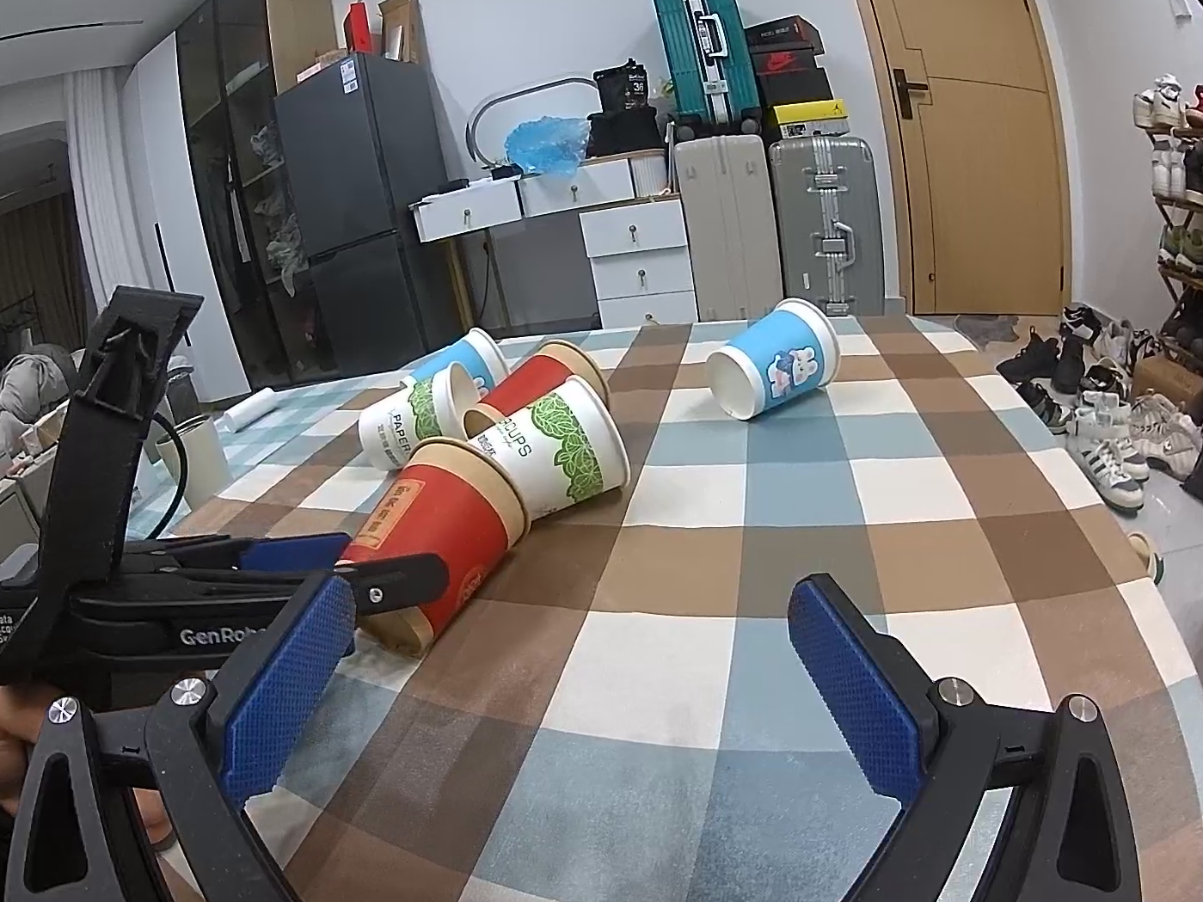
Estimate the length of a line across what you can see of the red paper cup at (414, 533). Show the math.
Real size ≈ 5.8 cm
Edge pixels: (379, 504), (478, 587)
Size in the image = √((478 − 379)² + (587 − 504)²) = 129 px
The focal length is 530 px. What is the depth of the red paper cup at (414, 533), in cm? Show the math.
Distance from the camera = focal length × real size / size in the image = 530 × 5.8 / 129 = 23.8 cm
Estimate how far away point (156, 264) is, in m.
2.42
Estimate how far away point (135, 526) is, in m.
0.62
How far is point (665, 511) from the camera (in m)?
0.29
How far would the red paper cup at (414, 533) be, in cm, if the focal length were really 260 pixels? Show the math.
Distance from the camera = focal length × real size / size in the image = 260 × 5.8 / 129 = 11.7 cm
